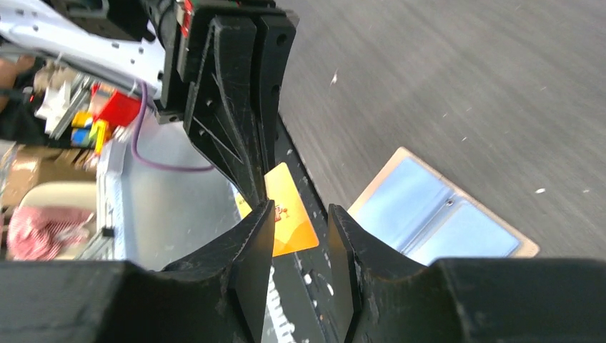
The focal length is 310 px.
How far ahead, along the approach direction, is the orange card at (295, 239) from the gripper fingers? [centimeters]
0.7 cm
